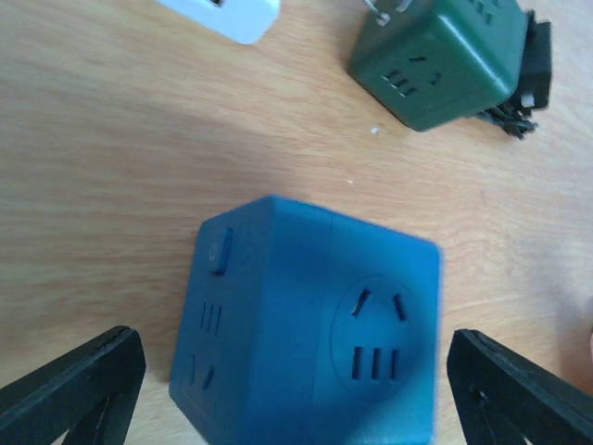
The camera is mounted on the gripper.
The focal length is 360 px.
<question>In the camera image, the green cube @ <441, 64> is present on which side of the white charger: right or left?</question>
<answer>Right</answer>
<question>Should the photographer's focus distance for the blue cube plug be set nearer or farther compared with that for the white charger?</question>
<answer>Nearer</answer>
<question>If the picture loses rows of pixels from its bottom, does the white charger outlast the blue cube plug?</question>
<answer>Yes</answer>
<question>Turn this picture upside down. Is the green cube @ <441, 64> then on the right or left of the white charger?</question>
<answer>Left</answer>
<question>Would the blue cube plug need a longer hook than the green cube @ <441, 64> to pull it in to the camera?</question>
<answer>No</answer>
